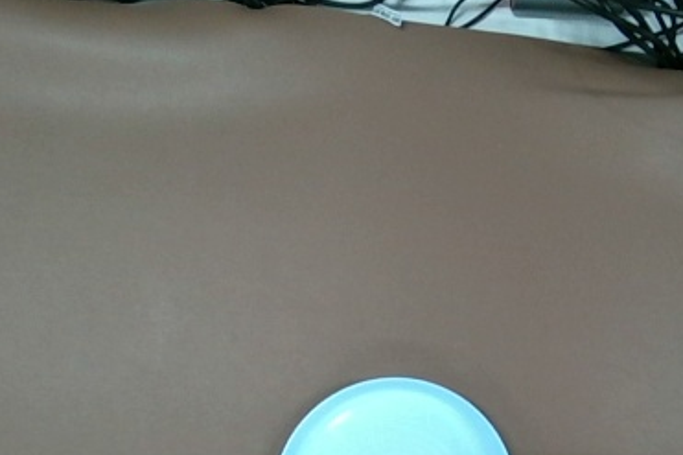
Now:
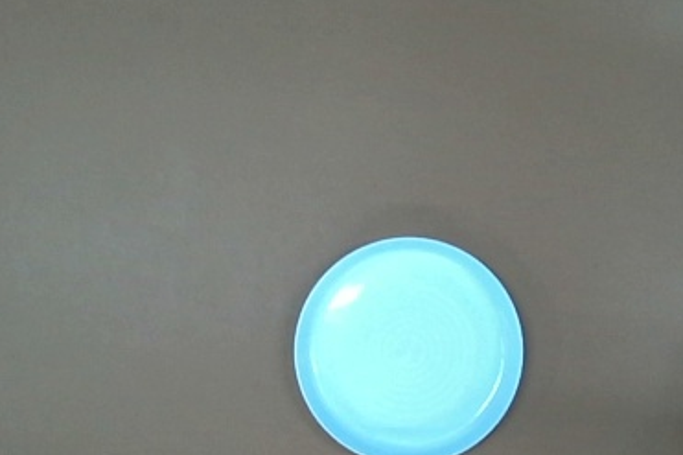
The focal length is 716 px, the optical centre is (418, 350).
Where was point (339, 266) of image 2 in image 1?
[323, 405]
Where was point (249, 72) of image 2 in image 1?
[236, 204]
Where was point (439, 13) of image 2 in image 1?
[431, 150]
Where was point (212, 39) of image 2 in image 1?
[200, 170]
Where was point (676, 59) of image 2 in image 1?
[668, 200]
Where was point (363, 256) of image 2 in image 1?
[348, 396]
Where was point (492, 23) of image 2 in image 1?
[484, 161]
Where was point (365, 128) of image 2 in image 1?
[353, 262]
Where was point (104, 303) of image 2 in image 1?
[69, 439]
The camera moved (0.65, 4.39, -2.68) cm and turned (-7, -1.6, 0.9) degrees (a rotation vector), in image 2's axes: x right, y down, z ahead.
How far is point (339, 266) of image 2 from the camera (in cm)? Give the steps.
In image 1: (323, 405)
Lens distortion: small
Corrected for the turn = (323, 405) rotated by (7, 1.6, -0.9) degrees = (344, 319)
Shift in y = 319 - 266 = 53 px
Pixels from centre = 319 - 350 = -31 px
Depth = (focal length * move down - pixels from centre * move ahead) / shift = (716 * 4.39 - (-31) * (-2.68)) / 53 = (3143.24 - 83.08) / 53 = 3060.16 / 53 = 57.7 cm
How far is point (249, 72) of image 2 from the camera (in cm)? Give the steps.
In image 1: (236, 204)
Lens distortion: small
Corrected for the turn = (236, 204) rotated by (7, 1.6, -0.9) degrees = (249, 114)
Shift in y = 114 - 72 = 42 px
Pixels from centre = 114 - 350 = -236 px
Depth = (focal length * move down - pixels from centre * move ahead) / shift = (716 * 4.39 - (-236) * (-2.68)) / 42 = (3143.24 - 632.48) / 42 = 2510.76 / 42 = 59.8 cm
